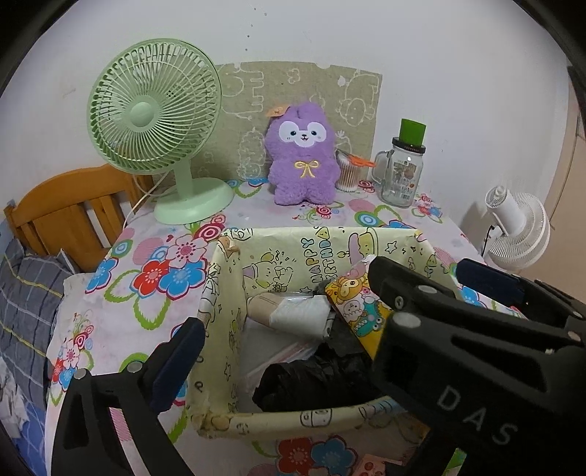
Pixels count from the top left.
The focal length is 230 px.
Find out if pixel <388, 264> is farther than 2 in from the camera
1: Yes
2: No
1: Yes
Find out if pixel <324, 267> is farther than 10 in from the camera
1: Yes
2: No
2: No
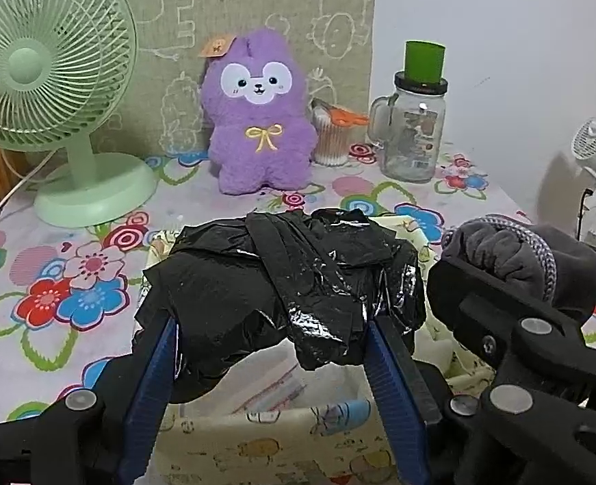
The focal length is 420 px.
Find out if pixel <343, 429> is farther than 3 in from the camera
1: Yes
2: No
1: Yes
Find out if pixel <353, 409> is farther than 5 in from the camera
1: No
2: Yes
2: Yes
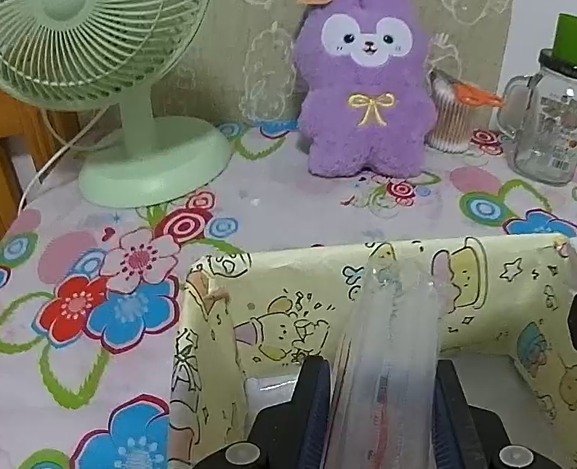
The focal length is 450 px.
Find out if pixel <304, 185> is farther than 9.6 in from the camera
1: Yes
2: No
1: Yes
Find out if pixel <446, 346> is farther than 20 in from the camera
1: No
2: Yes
1: No
